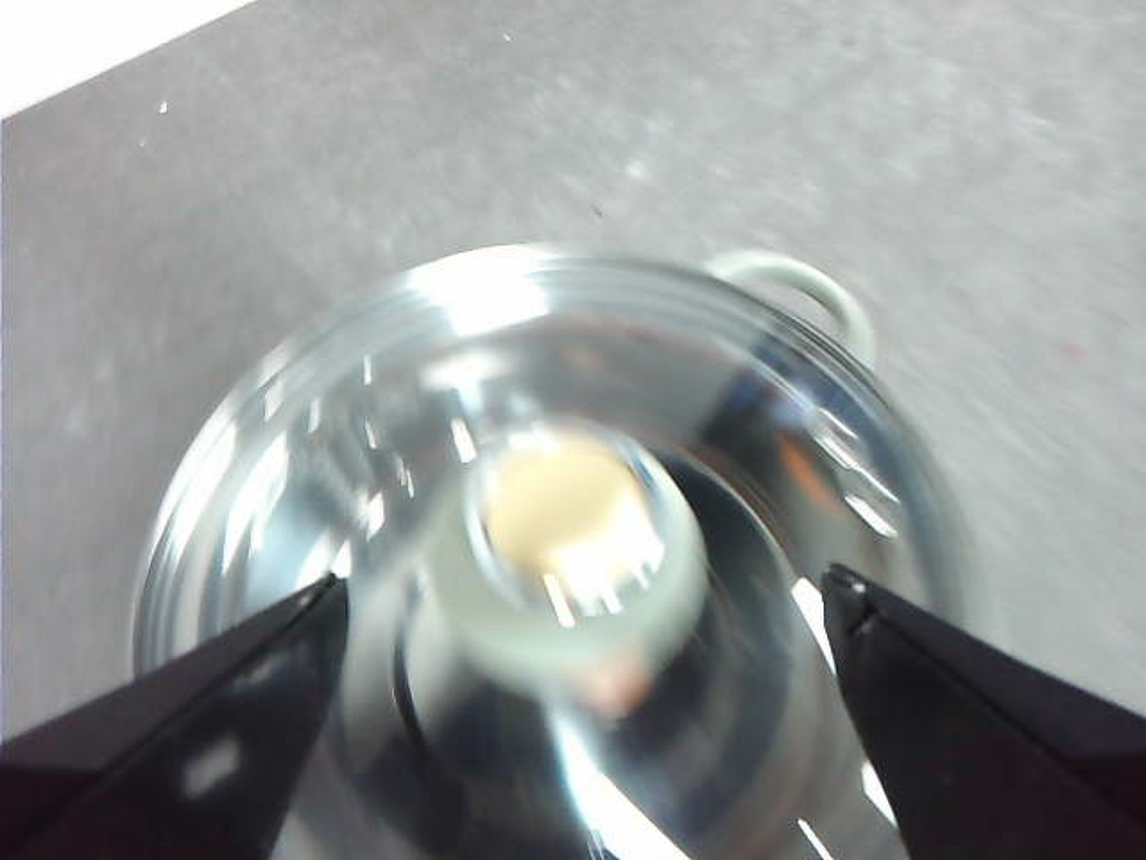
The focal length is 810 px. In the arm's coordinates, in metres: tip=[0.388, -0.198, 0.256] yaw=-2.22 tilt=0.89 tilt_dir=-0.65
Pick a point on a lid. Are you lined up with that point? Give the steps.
Lid: at (538, 554)
Going straight down, the gripper lands at: (587, 697)
Gap right in the picture ≈ -0.011 m
Gap up in the picture ≈ 0.024 m
Picture right, in the arm's axes = (cos(yaw), sin(yaw)) = (cos(-2.22), sin(-2.22)) = (-0.605, -0.797)
Picture up, in the arm's axes = (-sin(yaw), cos(yaw)) = (0.797, -0.605)
Move = gap right · picture right + gap up · picture up = -0.011 · (-0.605, -0.797) + 0.024 · (0.797, -0.605) = (0.026, -0.006) m
Target = tip + move = (0.388, -0.198) + (0.026, -0.006) = (0.414, -0.204) m
Distance to move = √(0.026² + (-0.006)²) = 0.027 m
Lined up (within 0.02 m)? 0.027 ≥ 0.02, so no
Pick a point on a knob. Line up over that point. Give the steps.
Knob: at (575, 541)
Going straight down, the gripper lands at: (587, 697)
Gap right in the picture ≈ -0.003 m
Gap up in the picture ≈ 0.027 m
Picture right, in the arm's axes = (cos(yaw), sin(yaw)) = (cos(-2.22), sin(-2.22)) = (-0.605, -0.797)
Picture up, in the arm's axes = (-sin(yaw), cos(yaw)) = (0.797, -0.605)
Move = gap right · picture right + gap up · picture up = -0.003 · (-0.605, -0.797) + 0.027 · (0.797, -0.605) = (0.023, -0.014) m
Target = tip + move = (0.388, -0.198) + (0.023, -0.014) = (0.411, -0.212) m
Distance to move = √(0.023² + (-0.014)²) = 0.027 m
Already lined up (within 0.02 m)? 0.027 ≥ 0.02, so no
